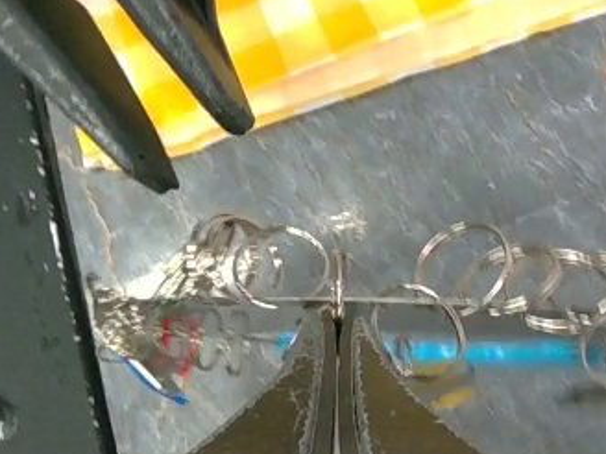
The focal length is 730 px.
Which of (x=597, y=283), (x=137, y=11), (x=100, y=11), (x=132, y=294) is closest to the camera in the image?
(x=137, y=11)

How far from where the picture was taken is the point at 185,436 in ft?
1.17

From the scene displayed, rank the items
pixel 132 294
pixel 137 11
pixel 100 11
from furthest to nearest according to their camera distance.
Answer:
pixel 100 11 → pixel 132 294 → pixel 137 11

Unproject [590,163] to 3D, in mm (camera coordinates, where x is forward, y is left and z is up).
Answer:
(360, -147, 33)

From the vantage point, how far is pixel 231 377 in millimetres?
359

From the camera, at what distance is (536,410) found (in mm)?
334

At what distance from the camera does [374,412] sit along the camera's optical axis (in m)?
0.09

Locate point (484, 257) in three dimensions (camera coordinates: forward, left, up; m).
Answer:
(0.354, -0.090, -0.015)

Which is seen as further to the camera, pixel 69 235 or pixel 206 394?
pixel 69 235

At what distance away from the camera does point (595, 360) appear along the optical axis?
0.34 metres

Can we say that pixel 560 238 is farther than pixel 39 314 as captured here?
No

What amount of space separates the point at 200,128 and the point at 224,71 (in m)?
0.25

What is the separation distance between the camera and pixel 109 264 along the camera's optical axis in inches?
15.10

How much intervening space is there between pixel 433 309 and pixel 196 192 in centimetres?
13.8

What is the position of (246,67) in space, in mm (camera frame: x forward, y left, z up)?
(395, 30, 87)

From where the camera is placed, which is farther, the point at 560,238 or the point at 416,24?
the point at 416,24

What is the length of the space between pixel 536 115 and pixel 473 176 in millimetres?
47

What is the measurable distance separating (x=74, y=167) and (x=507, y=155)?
23.1cm

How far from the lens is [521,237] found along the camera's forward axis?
1.167 feet

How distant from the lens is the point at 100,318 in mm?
374

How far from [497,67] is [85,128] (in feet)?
0.96

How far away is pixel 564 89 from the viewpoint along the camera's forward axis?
1.219 feet

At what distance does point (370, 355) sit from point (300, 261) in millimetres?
249
